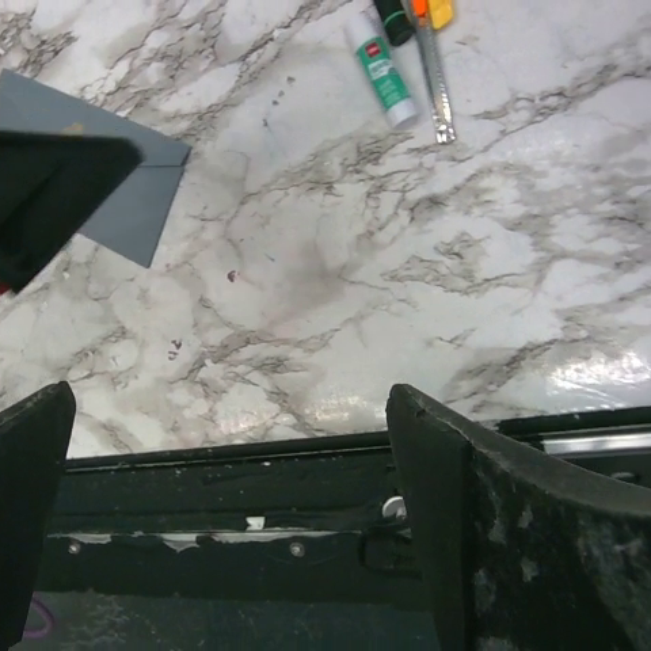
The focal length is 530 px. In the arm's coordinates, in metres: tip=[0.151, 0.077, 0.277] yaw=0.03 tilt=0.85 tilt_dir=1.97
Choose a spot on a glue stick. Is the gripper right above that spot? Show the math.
Glue stick: at (368, 41)
Spot straight below the gripper: (382, 323)
Error right in the picture ≈ -0.008 m
Error up in the picture ≈ 0.199 m
Picture right, in the arm's axes = (cos(yaw), sin(yaw)) = (cos(0.03), sin(0.03)) = (1.000, 0.030)
Picture up, in the arm's axes = (-sin(yaw), cos(yaw)) = (-0.030, 1.000)
Move = error right × picture right + error up × picture up = -0.008 × (1.000, 0.030) + 0.199 × (-0.030, 1.000) = (-0.014, 0.199) m
New position = tip + move = (0.151, 0.077) + (-0.014, 0.199) = (0.137, 0.276) m
Distance to move = √((-0.014)² + 0.199²) = 0.199 m
Lined up (within 0.02 m)? 0.199 ≥ 0.02, so no
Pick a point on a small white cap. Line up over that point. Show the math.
Small white cap: at (400, 114)
Spot straight below the gripper: (382, 323)
Error right in the picture ≈ 0.013 m
Error up in the picture ≈ 0.148 m
Picture right, in the arm's axes = (cos(yaw), sin(yaw)) = (cos(0.03), sin(0.03)) = (1.000, 0.030)
Picture up, in the arm's axes = (-sin(yaw), cos(yaw)) = (-0.030, 1.000)
Move = error right × picture right + error up × picture up = 0.013 × (1.000, 0.030) + 0.148 × (-0.030, 1.000) = (0.009, 0.148) m
New position = tip + move = (0.151, 0.077) + (0.009, 0.148) = (0.160, 0.225) m
Distance to move = √(0.009² + 0.148²) = 0.148 m
Lined up to begin with (within 0.02 m)? 0.148 ≥ 0.02, so no
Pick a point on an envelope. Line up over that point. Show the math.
Envelope: at (129, 220)
Spot straight below the gripper: (382, 323)
Error right in the picture ≈ -0.217 m
Error up in the picture ≈ 0.089 m
Picture right, in the arm's axes = (cos(yaw), sin(yaw)) = (cos(0.03), sin(0.03)) = (1.000, 0.030)
Picture up, in the arm's axes = (-sin(yaw), cos(yaw)) = (-0.030, 1.000)
Move = error right × picture right + error up × picture up = -0.217 × (1.000, 0.030) + 0.089 × (-0.030, 1.000) = (-0.220, 0.082) m
New position = tip + move = (0.151, 0.077) + (-0.220, 0.082) = (-0.069, 0.159) m
Distance to move = √((-0.220)² + 0.082²) = 0.235 m
Lined up to begin with (within 0.02 m)? 0.235 ≥ 0.02, so no
